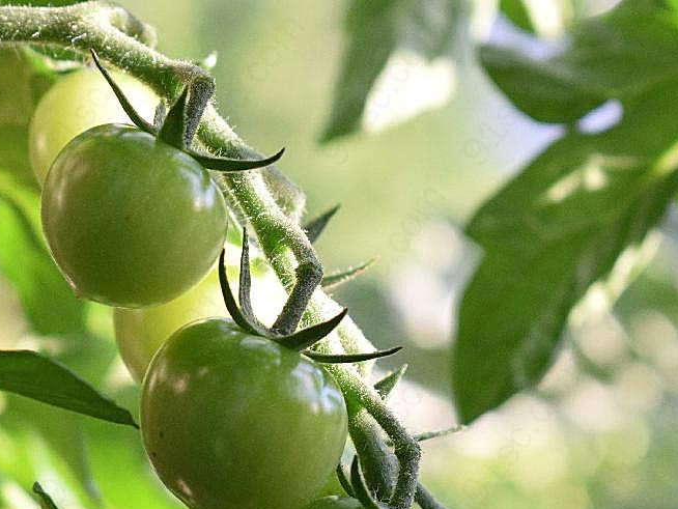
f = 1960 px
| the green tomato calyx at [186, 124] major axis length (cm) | 3 |
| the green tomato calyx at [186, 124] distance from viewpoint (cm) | 28 |
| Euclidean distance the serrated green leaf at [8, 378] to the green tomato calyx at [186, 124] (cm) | 4 |
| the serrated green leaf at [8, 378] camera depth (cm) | 27 |
